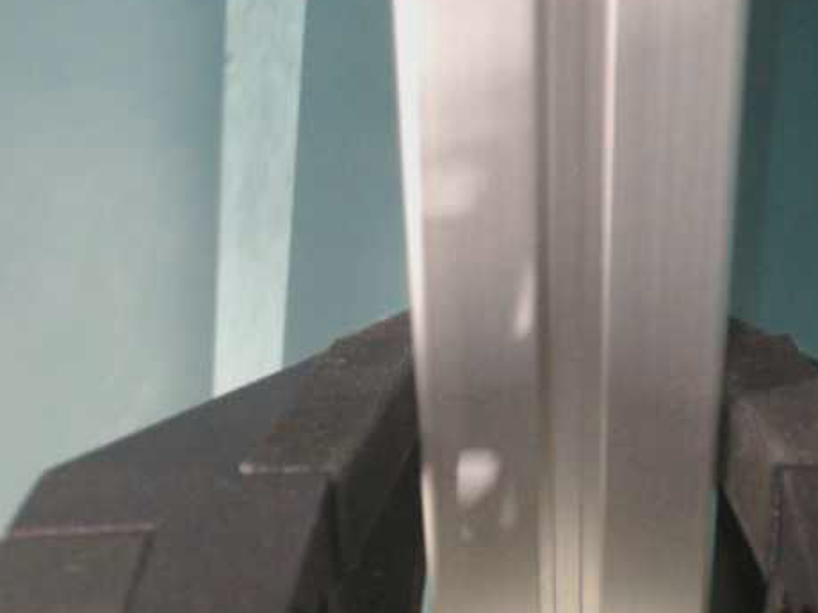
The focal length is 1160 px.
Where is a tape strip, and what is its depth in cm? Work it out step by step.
Location: (262, 129)
Endpoints: (221, 127), (298, 130)
Size in the image = √((298 − 221)² + (130 − 127)²) = 77 px
Actual size ≈ 1.2 cm
Distance = focal length × actual size ÷ size in the image = 1160 × 1.2 ÷ 77 = 18.1 cm
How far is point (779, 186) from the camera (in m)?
0.194
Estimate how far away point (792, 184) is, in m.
0.194
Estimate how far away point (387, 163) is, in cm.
19.0
